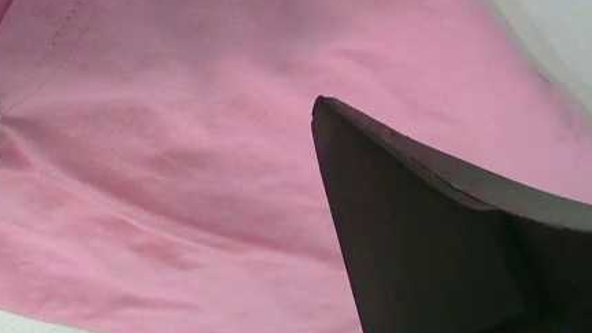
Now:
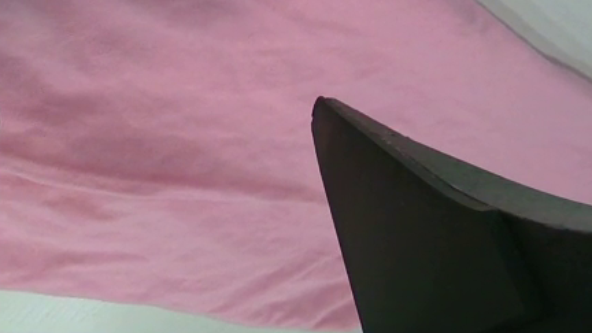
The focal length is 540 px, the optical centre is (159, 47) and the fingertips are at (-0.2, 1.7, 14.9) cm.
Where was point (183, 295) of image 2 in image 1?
out of view
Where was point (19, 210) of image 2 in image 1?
[104, 250]
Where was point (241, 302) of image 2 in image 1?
out of view
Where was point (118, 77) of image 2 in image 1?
[235, 138]
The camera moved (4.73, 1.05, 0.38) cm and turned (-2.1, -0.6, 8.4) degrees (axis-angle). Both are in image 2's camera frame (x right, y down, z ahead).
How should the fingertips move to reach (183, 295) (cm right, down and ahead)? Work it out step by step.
In image 1: out of view, so can't triangulate
Depth ≈ 28.1 cm
Right of the camera ≈ 1.3 cm
Down from the camera ≈ 13.1 cm
Offset = (right, down, depth) − fingertips = (1.3, 13.1, 28.1) − (-0.2, 1.7, 14.9) = (1.5, 11.4, 13.2) cm
Between the fingers? no
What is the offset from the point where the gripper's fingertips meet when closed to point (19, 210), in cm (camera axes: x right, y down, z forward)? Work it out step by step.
In image 1: (104, 250)
Lens distortion: small
Corrected for the turn = (104, 250) rotated by (2.1, 0.6, -8.4) degrees = (139, 233)
Parallax in x = 139 − 19 = 120 px
Pixels from centre = 139 − 159 = -20 px
Depth = (focal length × move right − pixels from centre × move ahead) / parallax = (540 × 4.73 − (-20) × 0.38) / 120 = (2554.2 − (-7.6)) / 120 = 2561.8 / 120 = 21.3 cm
Right of the camera = (x − centre x) × depth / focal length = (19 − 159) × 21.3 / 540 = -5.5 cm
Down from the camera = (y − centre y) × depth / focal length = (210 − 47) × 21.3 / 540 = 6.4 cm
Offset = (right, down, depth) − fingertips = (-5.5, 6.4, 21.3) − (-0.2, 1.7, 14.9) = (-5.3, 4.7, 6.4) cm
Between the fingers? no
